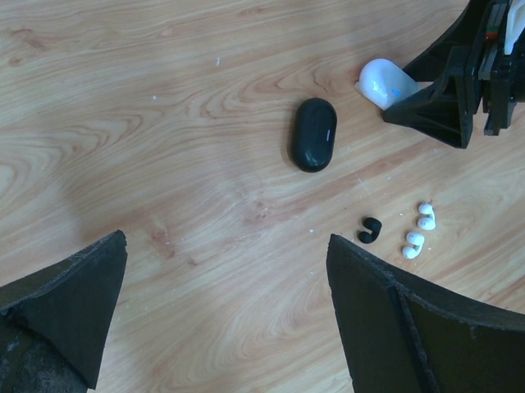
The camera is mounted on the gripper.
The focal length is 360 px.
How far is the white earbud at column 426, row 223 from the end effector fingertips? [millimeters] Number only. 296
